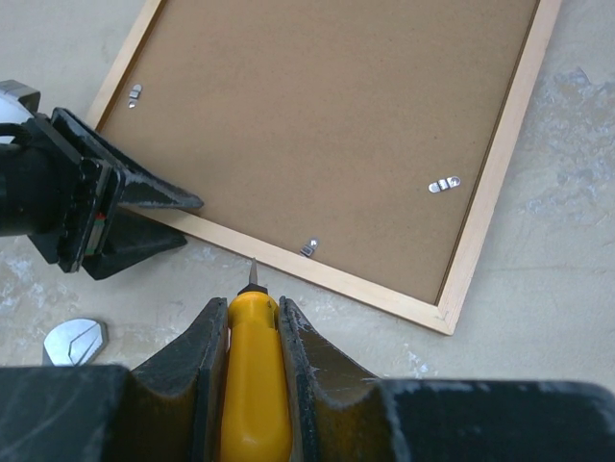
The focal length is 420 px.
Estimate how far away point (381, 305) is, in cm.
30.0
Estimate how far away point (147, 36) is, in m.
0.38
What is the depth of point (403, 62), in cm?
33.5
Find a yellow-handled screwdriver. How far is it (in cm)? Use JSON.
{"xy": [257, 430], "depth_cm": 8.7}
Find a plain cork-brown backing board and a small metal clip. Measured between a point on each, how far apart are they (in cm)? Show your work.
Plain cork-brown backing board: pixel (319, 105), depth ≈ 33.9 cm
Small metal clip: pixel (452, 182), depth ≈ 30.8 cm
Difference in the image plane ≈ 11.5 cm
Depth difference = 33.9 − 30.8 = 3.1 cm
Total distance = √(difference in the image plane² + depth difference²) = √(11.5² + 3.1²) = 11.9 cm
